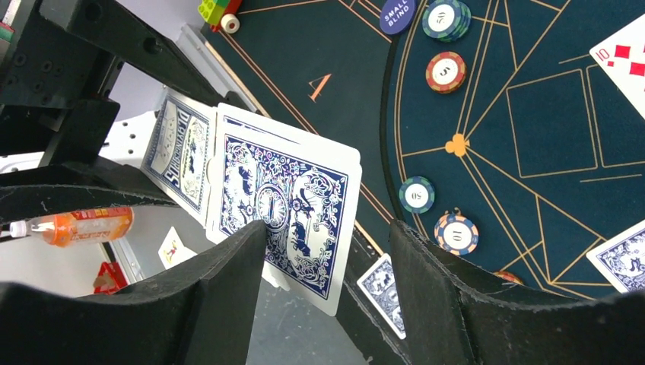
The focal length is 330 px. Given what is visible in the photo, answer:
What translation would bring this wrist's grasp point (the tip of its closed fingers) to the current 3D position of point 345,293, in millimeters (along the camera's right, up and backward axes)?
(25, -114, -290)

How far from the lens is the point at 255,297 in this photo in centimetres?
12.7

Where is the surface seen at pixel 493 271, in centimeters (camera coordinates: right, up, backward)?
(16.8, -8.6, -33.5)

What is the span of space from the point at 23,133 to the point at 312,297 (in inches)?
6.45

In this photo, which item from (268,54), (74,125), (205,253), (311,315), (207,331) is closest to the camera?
(207,331)

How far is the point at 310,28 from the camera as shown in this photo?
45.9 centimetres

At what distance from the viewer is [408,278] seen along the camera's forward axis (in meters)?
0.113

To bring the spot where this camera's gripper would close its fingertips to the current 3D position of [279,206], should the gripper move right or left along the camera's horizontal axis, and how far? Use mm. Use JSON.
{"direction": "left", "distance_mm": 19}

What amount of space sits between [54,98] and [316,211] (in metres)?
0.140

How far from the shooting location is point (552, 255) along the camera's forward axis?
306mm

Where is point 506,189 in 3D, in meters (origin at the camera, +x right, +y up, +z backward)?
(0.176, -0.003, -0.326)

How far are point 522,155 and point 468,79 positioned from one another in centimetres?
9.5

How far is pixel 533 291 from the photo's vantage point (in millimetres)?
73

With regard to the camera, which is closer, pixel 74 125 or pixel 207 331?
pixel 207 331

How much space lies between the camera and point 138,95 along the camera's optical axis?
0.656m

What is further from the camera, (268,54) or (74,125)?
(268,54)

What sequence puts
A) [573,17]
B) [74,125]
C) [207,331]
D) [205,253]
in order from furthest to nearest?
[573,17] → [74,125] → [205,253] → [207,331]

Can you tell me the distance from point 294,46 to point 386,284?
35.3 centimetres

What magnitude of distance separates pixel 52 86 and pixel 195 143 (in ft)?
0.221

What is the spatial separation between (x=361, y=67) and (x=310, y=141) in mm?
316

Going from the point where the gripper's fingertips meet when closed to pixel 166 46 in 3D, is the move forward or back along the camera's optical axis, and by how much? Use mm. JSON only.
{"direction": "forward", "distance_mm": 24}

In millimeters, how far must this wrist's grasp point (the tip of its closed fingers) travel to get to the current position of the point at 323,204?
27

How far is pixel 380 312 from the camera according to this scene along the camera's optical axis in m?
0.413

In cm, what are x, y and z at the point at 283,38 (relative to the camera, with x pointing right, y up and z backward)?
(-6.7, 22.1, -48.8)

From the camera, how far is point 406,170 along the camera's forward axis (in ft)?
1.263

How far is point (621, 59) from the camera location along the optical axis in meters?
0.271

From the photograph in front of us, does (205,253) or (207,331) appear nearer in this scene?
(207,331)
